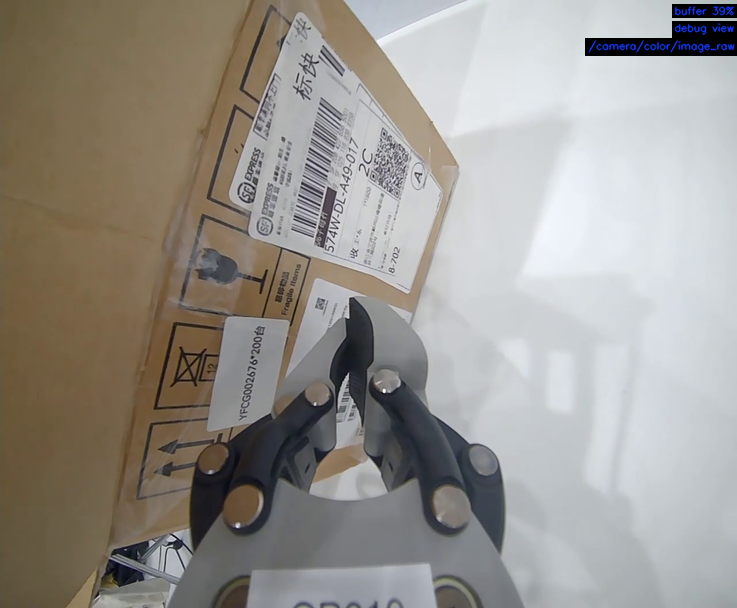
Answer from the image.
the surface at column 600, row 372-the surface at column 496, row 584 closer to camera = The surface at column 496, row 584
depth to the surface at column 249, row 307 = 4.4 inches
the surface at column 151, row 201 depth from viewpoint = 3.1 inches
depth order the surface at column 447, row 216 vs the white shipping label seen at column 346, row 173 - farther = The surface at column 447, row 216
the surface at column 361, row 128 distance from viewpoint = 4.8 inches
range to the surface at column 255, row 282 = 4.3 inches
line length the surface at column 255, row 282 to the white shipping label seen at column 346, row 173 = 2.5 inches
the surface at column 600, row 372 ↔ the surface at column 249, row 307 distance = 6.6 inches
